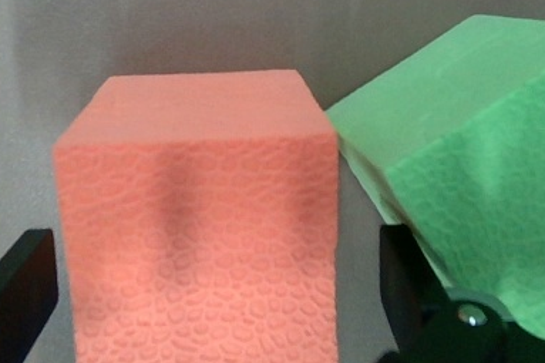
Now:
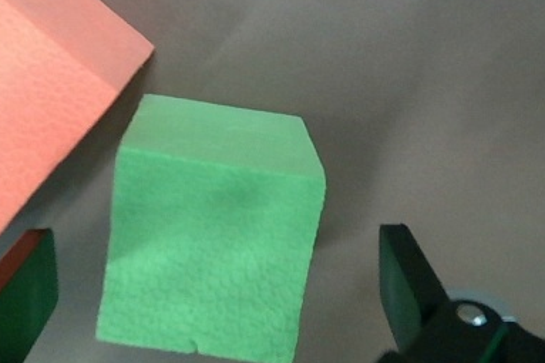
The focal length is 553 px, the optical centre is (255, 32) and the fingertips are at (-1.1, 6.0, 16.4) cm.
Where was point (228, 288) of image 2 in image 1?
out of view
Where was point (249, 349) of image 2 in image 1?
out of view
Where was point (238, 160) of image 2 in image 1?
[500, 86]
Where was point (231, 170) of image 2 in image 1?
[510, 99]
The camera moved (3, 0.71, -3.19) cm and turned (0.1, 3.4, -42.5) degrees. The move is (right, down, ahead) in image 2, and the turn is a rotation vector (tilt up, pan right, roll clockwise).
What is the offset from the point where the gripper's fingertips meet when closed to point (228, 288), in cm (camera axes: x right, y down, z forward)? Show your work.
Match in image 1: out of view, so can't triangulate
Depth: about 15.6 cm
Right of the camera = (x - centre x) * depth / focal length = (228 - 255) * 15.6 / 553 = -0.8 cm
Down from the camera = (y - centre y) * depth / focal length = (288 - 32) * 15.6 / 553 = 7.2 cm
From the fingertips = (right, down, depth) - fingertips = (-0.8, 7.2, 15.6) - (-1.1, 6.0, 16.4) = (0.3, 1.2, -0.8) cm
Between the fingers? maybe
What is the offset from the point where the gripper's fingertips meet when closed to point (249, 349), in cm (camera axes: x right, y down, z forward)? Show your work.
Match in image 1: out of view, so can't triangulate
Depth: about 16.0 cm
Right of the camera = (x - centre x) * depth / focal length = (249 - 255) * 16.0 / 553 = -0.2 cm
Down from the camera = (y - centre y) * depth / focal length = (349 - 32) * 16.0 / 553 = 9.2 cm
From the fingertips = (right, down, depth) - fingertips = (-0.2, 9.2, 16.0) - (-1.1, 6.0, 16.4) = (0.9, 3.2, -0.4) cm
Between the fingers? no
